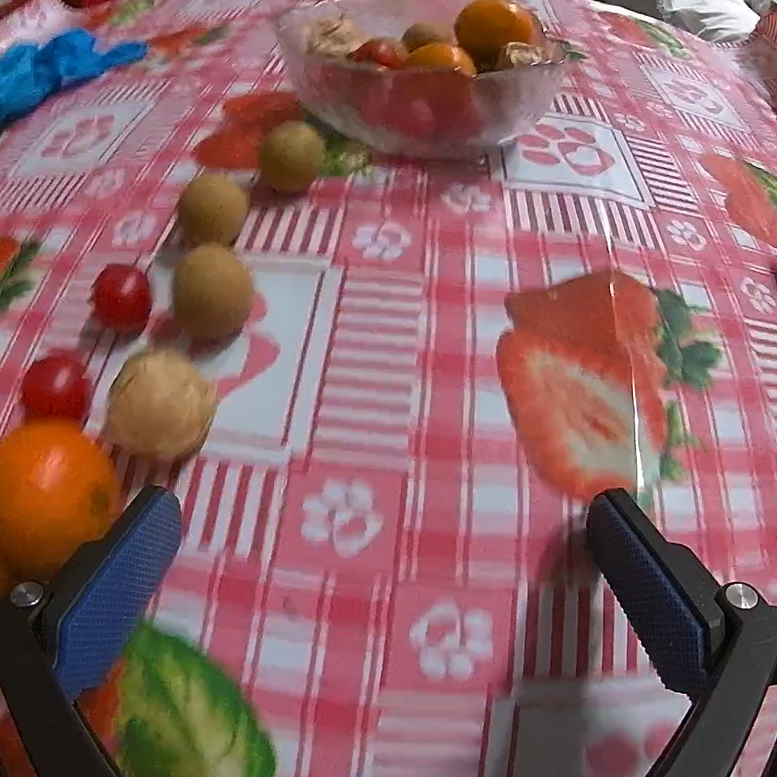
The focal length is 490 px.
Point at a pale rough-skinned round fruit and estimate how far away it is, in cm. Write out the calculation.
Position in the image: (211, 285)
Edge pixels: (211, 340), (214, 244)
Span in pixels = √((214 - 211)² + (340 - 244)²) = 96 px
True span ≈ 2.7 cm
Distance = focal length · true span / span in pixels = 490 · 2.7 / 96 = 13.8 cm
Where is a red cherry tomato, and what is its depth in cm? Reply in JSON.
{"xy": [53, 389], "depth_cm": 11.2}
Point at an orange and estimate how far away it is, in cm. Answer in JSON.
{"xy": [49, 478], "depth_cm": 8.4}
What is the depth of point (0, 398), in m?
0.128
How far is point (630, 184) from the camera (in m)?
0.190
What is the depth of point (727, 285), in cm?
15.9
